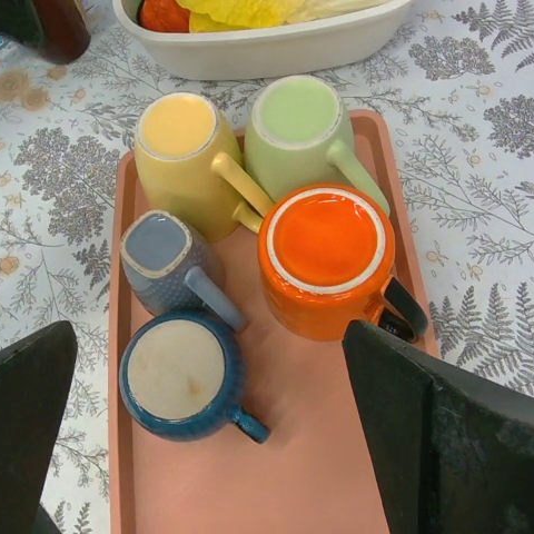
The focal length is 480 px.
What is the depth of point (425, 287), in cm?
37.1
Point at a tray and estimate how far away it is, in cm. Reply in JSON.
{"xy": [314, 467], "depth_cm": 32.7}
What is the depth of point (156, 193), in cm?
33.7
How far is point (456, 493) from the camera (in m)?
0.082
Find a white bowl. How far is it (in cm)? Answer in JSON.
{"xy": [269, 51], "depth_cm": 40.6}
